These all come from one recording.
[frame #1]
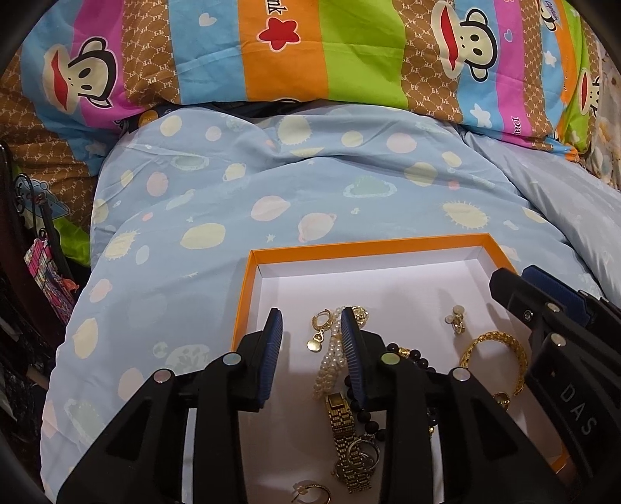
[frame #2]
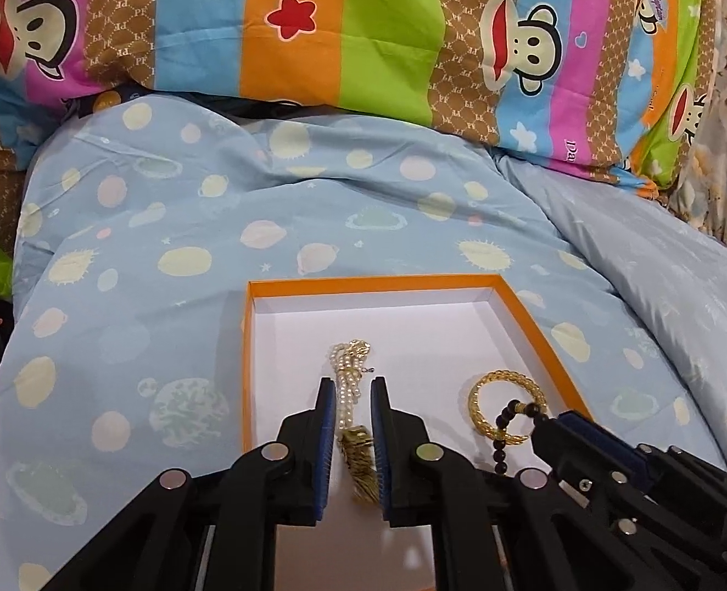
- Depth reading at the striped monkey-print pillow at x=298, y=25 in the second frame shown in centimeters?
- It's about 33.2 cm away.
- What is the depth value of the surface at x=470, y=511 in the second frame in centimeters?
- The surface at x=470, y=511 in the second frame sits about 5.7 cm away.
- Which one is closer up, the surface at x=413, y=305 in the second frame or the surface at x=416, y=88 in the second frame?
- The surface at x=413, y=305 in the second frame is in front.
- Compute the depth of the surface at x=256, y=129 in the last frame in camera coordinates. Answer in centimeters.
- About 42.9 cm from the camera.
